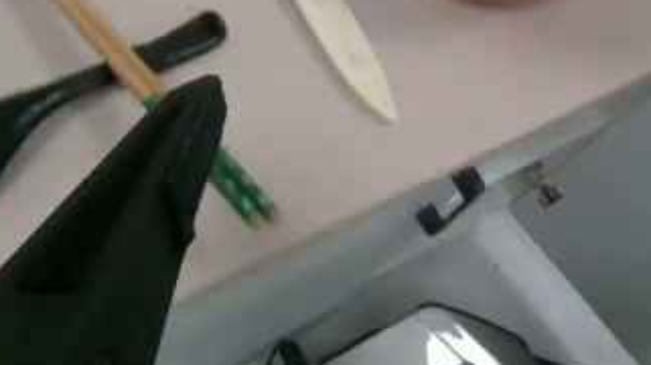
Checking: how far is the spot at pixel x=149, y=327 from my camera right now? Reply in plain English.
It's roughly 10.2 cm from the lens.
Checking: how far is the spot at pixel x=242, y=69 from my camera right now? Reply in plain English.
It's roughly 34.7 cm from the lens.
Checking: how far is the spot at pixel x=335, y=35 from my camera right now? Reply in plain English.
It's roughly 35.9 cm from the lens.
Checking: how far is the spot at pixel x=645, y=3 from my camera right now? Reply in plain English.
It's roughly 44.1 cm from the lens.
Checking: how far is the spot at pixel x=90, y=43 from my camera right now? Reply in plain English.
It's roughly 31.9 cm from the lens.
Checking: how far is the spot at pixel x=266, y=157 from my camera right now? Reply in plain English.
It's roughly 32.9 cm from the lens.
Would the spot at pixel x=546, y=276 be more than 200 cm from the camera in this shot? True or false?
false
